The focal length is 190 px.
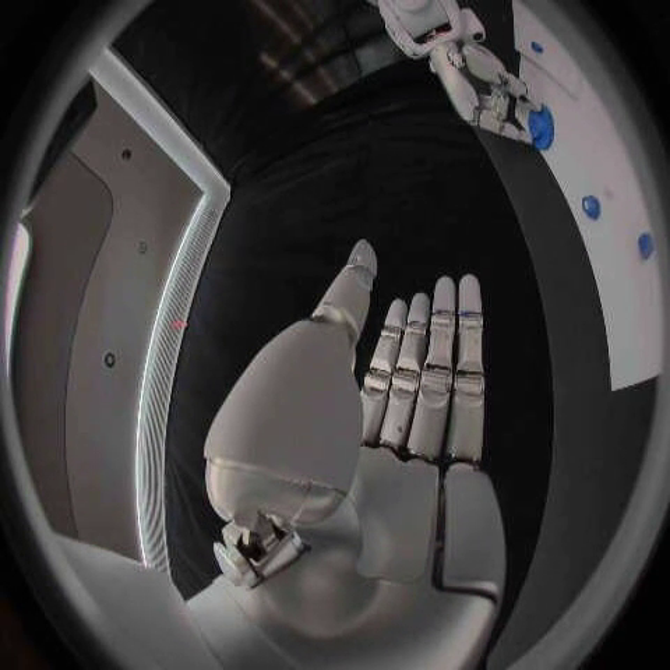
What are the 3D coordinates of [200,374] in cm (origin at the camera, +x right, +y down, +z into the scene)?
(-78.3, 17.2, 90.0)

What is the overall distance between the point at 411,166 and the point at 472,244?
0.44m

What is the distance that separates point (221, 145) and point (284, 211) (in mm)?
1062

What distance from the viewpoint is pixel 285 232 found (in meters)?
0.93

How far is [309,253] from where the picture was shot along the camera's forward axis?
810 mm

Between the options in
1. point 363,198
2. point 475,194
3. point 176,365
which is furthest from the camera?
point 176,365

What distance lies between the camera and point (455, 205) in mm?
575

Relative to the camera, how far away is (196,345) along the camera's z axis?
1.00 m

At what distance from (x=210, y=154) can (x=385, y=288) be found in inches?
76.87

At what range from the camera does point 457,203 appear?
57.5 cm

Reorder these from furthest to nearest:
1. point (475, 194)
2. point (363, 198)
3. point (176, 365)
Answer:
1. point (176, 365)
2. point (363, 198)
3. point (475, 194)

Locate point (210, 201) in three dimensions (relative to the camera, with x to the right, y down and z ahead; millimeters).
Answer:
(-1173, -990, 1329)

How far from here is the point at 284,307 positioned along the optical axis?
2.554 feet

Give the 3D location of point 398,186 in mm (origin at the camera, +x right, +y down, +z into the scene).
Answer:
(262, -527, 708)

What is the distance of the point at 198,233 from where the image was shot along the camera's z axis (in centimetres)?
125.5

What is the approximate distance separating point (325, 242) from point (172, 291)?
3.946 feet

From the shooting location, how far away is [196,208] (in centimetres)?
121.3

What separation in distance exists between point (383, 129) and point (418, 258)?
85.2 cm

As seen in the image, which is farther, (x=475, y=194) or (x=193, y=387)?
(x=193, y=387)

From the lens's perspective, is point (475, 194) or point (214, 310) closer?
point (475, 194)

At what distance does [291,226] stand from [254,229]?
34.3 centimetres

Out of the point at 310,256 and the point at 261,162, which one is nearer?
the point at 310,256

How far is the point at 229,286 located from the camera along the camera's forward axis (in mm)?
1009
